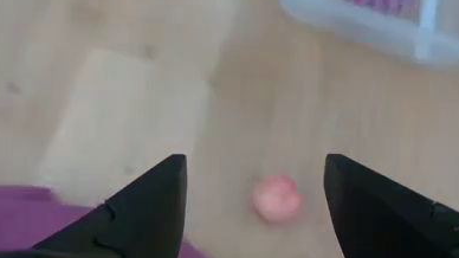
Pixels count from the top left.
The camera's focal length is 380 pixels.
For the small pink fruit located at column 277, row 200, the width is 3.2 cm.
